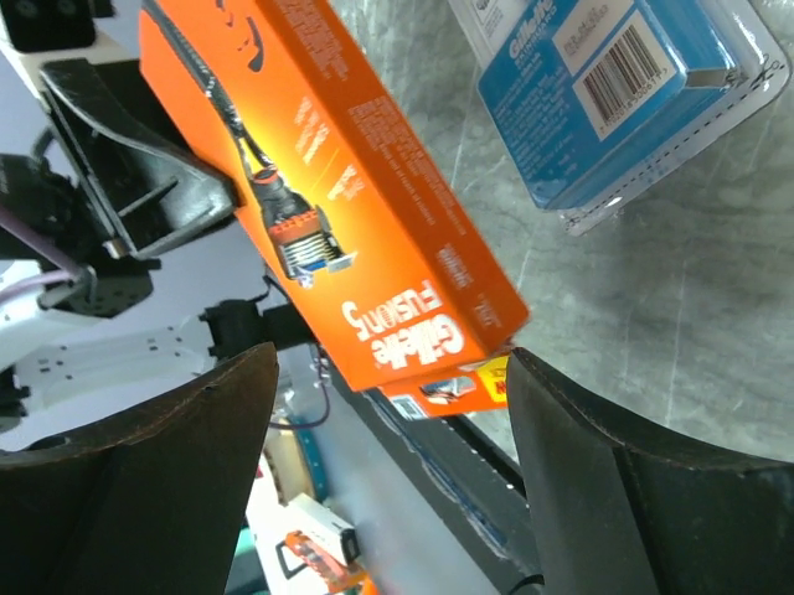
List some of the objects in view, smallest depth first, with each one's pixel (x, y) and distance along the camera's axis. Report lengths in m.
- blue Gillette blister pack: [581, 93]; 0.176 m
- white box: [336, 537]; 0.759 m

